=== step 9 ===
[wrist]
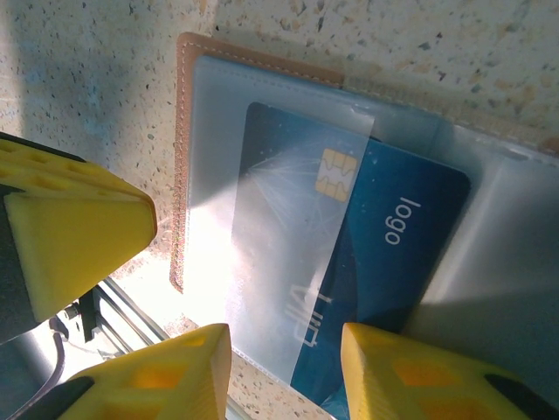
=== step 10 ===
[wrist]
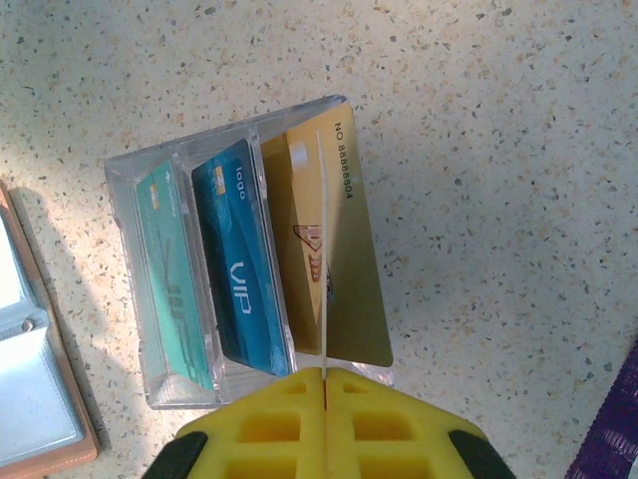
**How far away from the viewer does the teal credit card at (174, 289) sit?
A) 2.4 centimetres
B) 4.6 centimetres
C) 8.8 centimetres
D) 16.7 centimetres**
D

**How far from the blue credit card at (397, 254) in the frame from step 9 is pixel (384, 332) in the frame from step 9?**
2.0 centimetres

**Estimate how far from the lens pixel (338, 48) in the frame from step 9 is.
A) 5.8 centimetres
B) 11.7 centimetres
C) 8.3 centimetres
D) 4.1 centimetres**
C

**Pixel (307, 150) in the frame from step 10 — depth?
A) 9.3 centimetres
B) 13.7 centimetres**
B

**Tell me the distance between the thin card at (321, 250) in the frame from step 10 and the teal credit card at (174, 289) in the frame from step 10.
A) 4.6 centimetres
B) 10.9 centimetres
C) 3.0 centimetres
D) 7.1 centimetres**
D

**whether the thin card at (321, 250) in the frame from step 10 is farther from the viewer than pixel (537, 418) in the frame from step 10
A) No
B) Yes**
A

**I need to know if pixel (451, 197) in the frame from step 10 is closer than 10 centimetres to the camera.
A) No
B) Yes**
A

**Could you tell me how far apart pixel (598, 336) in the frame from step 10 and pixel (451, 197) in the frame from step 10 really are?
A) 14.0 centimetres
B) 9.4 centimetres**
B

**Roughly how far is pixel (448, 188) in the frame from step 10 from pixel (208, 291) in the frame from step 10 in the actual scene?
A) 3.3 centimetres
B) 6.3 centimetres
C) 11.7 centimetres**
C

